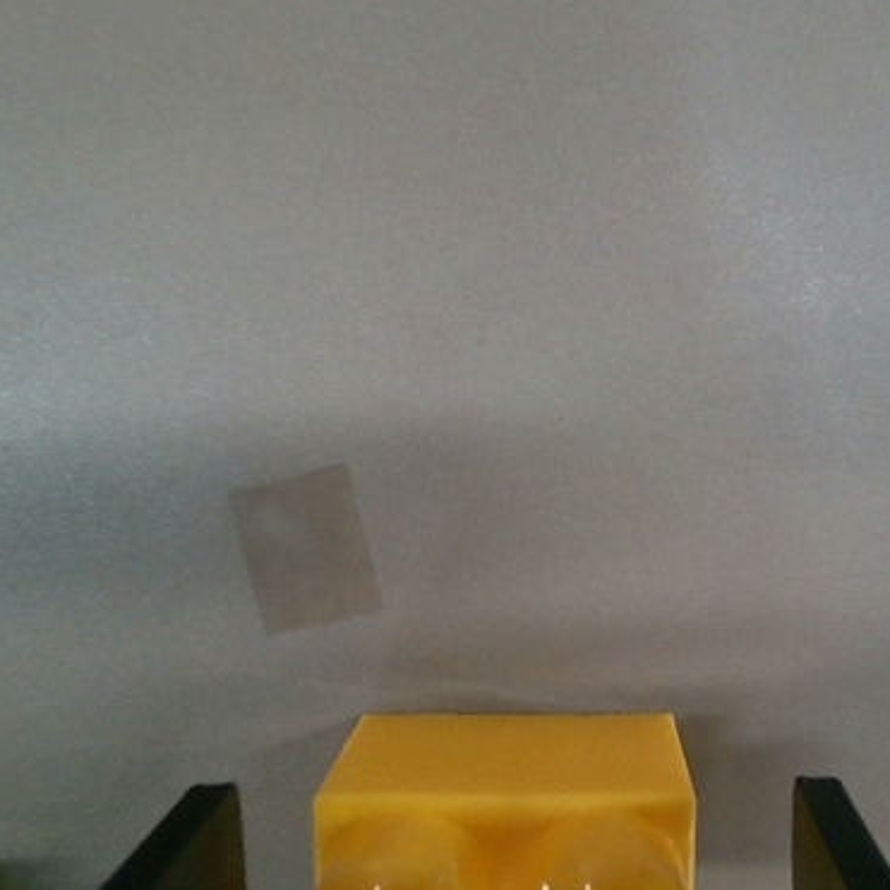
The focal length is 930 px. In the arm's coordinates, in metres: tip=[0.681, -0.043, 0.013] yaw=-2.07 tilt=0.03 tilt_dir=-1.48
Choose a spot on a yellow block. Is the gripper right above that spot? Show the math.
Yellow block: at (504, 855)
Where the gripper would land: (522, 798)
Error right in the picture ≈ -0.002 m
Error up in the picture ≈ -0.003 m
Picture right, in the arm's axes = (cos(yaw), sin(yaw)) = (cos(-2.07), sin(-2.07)) = (-0.479, -0.878)
Picture up, in the arm's axes = (-sin(yaw), cos(yaw)) = (0.878, -0.479)
Move = error right * picture right + error up * picture up = -0.002 * (-0.479, -0.878) + (-0.003) * (0.878, -0.479) = (-0.002, 0.003) m
New position = tip + move = (0.681, -0.043) + (-0.002, 0.003) = (0.679, -0.040) m
Distance to move = sqrt((-0.002)^2 + 0.003^2) = 0.004 m
Lined up (within 0.02 m)? 0.004 < 0.02, so yes
